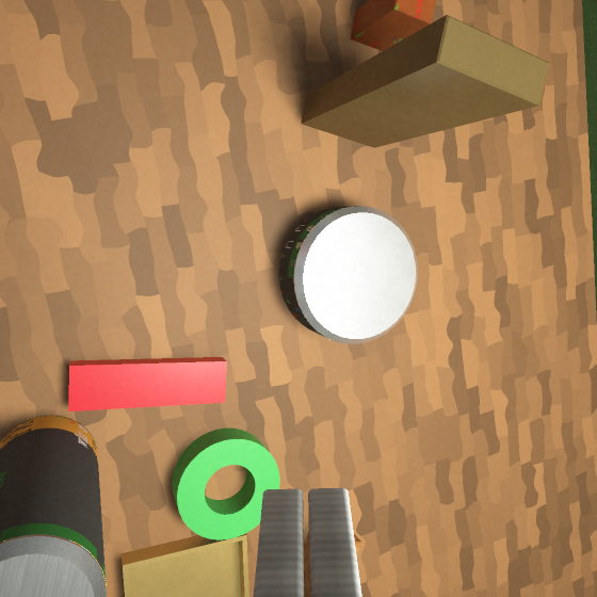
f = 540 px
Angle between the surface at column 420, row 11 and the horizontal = 1 degree
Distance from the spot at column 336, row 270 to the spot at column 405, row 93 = 110 millimeters
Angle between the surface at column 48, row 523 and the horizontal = 90 degrees
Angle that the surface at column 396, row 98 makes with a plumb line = 0 degrees
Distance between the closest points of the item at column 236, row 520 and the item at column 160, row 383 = 21 millimeters
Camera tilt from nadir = 23 degrees
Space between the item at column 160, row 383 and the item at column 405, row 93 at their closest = 153 millimeters
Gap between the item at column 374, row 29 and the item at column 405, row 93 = 42 millimeters
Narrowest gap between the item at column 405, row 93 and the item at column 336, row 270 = 43 millimeters
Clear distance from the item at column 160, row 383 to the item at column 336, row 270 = 51 millimeters
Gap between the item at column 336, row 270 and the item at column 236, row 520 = 77 millimeters
